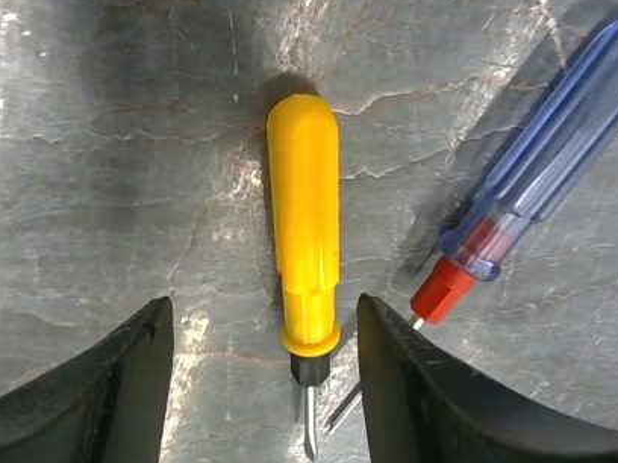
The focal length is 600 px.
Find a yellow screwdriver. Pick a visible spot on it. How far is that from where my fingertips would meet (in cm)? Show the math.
Where the fingertips would meet: at (264, 316), depth ≈ 14.9 cm
Yellow screwdriver: at (302, 126), depth ≈ 14.4 cm
Ahead = object depth - fingertip depth = 14.4 - 14.9 = -0.5 cm
Right of the fingertips ≈ 0.9 cm
Down from the fingertips ≈ -4.7 cm
Distance = √(ahead² + right² + down²) = √((-0.5)² + 0.9² + (-4.7)²) = 4.8 cm
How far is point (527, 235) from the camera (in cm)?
20.1
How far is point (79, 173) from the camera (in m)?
0.15
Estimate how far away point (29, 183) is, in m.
0.15
